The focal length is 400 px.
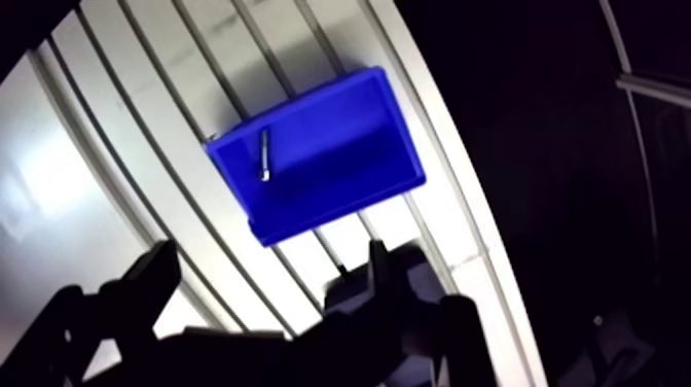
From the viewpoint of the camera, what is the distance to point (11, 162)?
359 mm

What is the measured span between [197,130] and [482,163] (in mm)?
1157

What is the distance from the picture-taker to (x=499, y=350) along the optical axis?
1.614ft

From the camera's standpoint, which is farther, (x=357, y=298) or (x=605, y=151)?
(x=605, y=151)

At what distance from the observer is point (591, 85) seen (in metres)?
1.241

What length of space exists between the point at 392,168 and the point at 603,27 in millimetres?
1395

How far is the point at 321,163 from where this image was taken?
38.0cm

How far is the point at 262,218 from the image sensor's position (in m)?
0.365

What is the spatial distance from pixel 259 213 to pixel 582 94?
4.583ft

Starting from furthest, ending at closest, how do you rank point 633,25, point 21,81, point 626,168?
point 626,168 → point 633,25 → point 21,81

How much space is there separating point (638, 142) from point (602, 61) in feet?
1.349

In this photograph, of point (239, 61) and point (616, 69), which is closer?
point (239, 61)

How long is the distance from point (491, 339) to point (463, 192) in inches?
8.75

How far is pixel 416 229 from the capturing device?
1.352 feet

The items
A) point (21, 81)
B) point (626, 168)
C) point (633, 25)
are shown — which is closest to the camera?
point (21, 81)

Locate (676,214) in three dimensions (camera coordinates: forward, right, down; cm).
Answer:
(143.9, 166.9, 5.2)

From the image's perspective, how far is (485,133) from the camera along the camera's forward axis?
1.295 metres

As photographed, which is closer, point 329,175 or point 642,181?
point 329,175

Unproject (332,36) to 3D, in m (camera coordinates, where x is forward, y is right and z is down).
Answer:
(0.335, -0.008, -0.152)

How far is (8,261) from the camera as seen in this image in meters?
0.415

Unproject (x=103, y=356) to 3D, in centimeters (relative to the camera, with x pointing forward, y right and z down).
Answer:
(47.6, -35.3, 22.6)

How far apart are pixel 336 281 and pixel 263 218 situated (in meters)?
0.124

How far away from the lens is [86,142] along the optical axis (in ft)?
1.205
